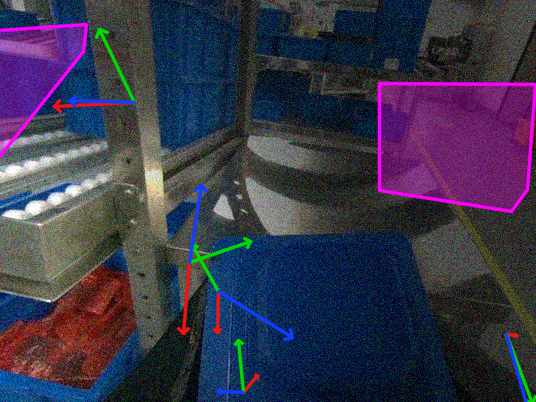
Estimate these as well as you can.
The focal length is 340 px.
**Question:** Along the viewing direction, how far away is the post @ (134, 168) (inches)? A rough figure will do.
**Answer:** 18 inches

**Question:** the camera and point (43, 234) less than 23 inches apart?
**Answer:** yep

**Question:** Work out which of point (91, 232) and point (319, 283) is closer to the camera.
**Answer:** point (319, 283)

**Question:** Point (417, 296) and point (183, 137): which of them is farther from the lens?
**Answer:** point (183, 137)

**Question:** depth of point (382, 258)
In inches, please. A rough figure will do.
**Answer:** 3 inches

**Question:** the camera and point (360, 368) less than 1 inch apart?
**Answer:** nope

